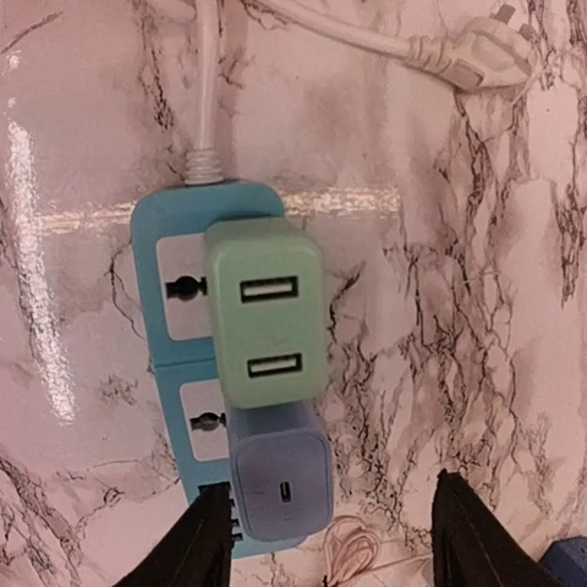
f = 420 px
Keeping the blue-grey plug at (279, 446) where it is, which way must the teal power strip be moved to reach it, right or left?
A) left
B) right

B

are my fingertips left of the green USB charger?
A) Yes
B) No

B

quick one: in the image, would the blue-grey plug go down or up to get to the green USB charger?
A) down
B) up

B

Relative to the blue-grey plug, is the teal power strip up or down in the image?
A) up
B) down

A

